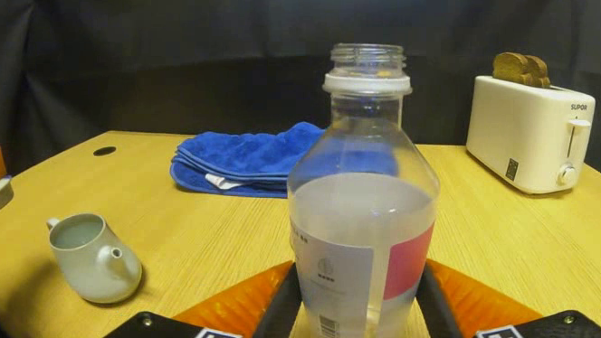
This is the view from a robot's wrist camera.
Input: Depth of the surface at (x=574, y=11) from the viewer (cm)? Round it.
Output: 31 centimeters
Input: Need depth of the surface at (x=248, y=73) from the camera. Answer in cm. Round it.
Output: 55 centimeters
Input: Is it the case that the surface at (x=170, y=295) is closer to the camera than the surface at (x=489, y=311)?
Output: No
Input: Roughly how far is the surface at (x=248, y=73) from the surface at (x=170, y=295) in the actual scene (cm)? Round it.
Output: 48 centimeters
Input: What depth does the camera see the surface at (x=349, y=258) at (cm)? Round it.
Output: 10 centimeters
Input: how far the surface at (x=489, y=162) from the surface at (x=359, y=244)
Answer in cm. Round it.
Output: 41 centimeters
